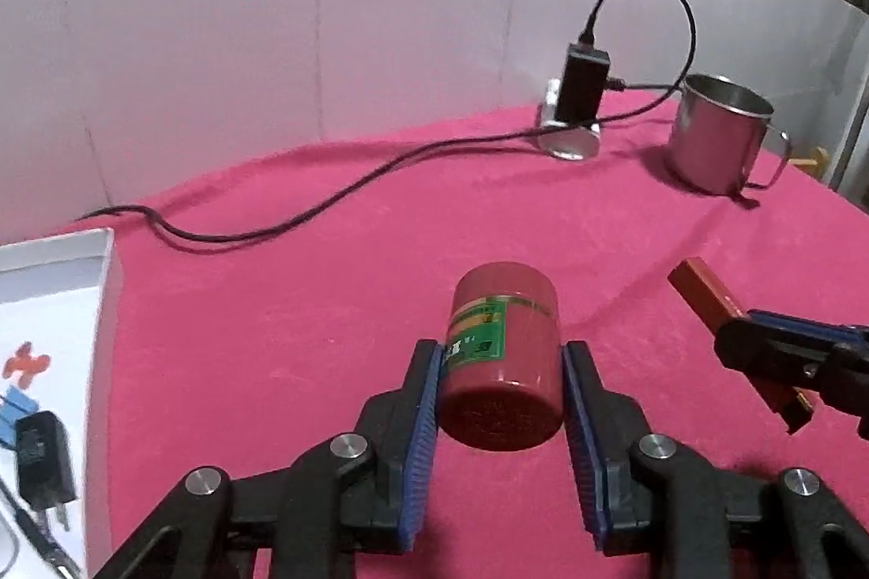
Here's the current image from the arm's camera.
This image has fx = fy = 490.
If x-coordinates increased from the right edge toward the left edge, would the black charger have a lower x-coordinate than the steel mug?
Answer: no
With only the camera's flash lighting them and equally reflective surfaces, which should I tell someone will look dimmer, the red lighter or the steel mug?
Answer: the steel mug
Which way should I slide the picture under the crop box to centre the black charger, left or right?
Answer: left
Suppose another picture is butted against this photo's right edge. Is the steel mug nearer that shared border than the opposite edge?
Answer: yes
If the arm drove the camera straight at either of the black charger or the red lighter at the same speed, which would leave less time to stop before impact?
Answer: the red lighter
If objects in the photo were listed from top to bottom, which of the red lighter or the steel mug would come later?
Answer: the red lighter
